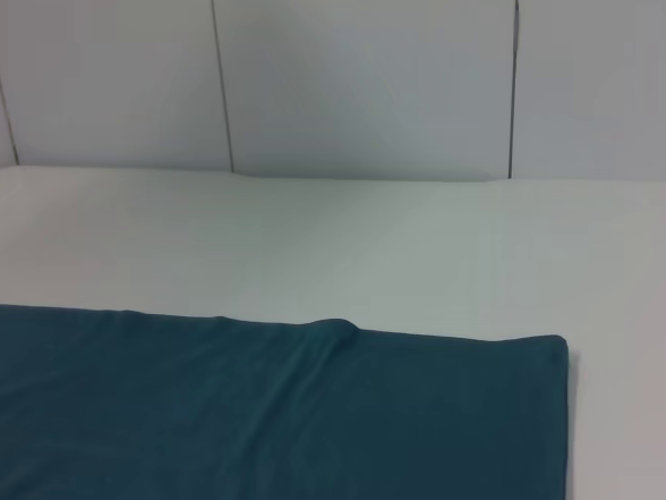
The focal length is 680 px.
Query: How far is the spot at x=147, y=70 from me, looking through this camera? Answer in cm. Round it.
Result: about 98cm
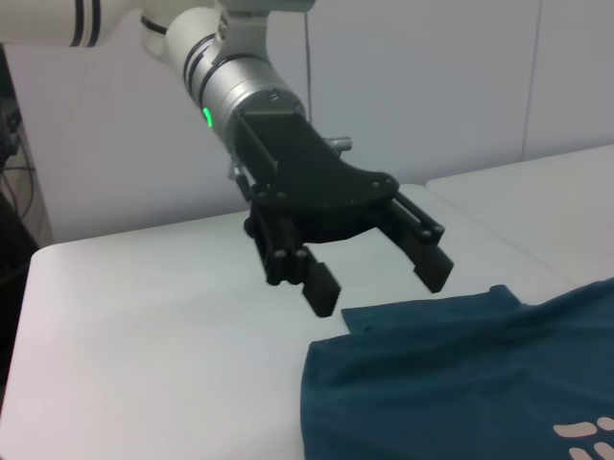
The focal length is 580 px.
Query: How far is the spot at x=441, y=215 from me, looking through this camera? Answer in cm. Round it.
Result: about 86cm
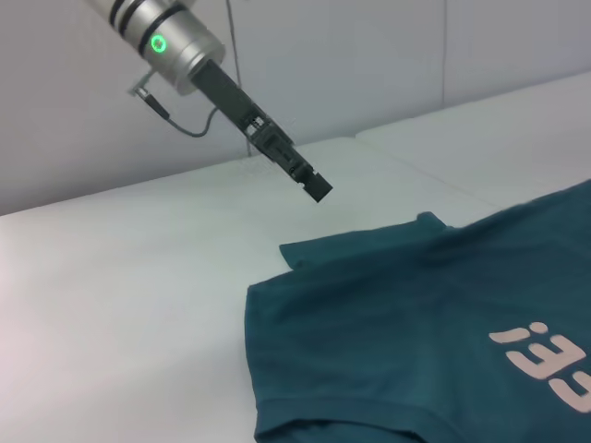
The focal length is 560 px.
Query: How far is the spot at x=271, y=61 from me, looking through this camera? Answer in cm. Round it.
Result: about 90cm
